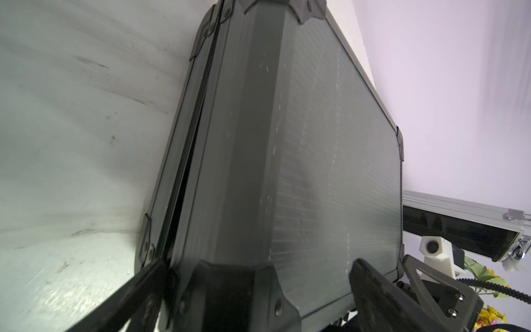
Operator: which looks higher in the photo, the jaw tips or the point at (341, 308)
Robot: The jaw tips are higher in the photo.
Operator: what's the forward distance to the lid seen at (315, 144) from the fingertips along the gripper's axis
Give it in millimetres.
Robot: Approximately 60 mm.
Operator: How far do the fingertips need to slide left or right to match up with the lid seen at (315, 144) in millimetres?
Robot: That's 38 mm to the right.
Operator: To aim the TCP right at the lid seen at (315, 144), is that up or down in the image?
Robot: Up, toward the lid seen at (315, 144).
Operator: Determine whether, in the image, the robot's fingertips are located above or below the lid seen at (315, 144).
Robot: The robot's fingertips appear below the lid seen at (315, 144) in the image.
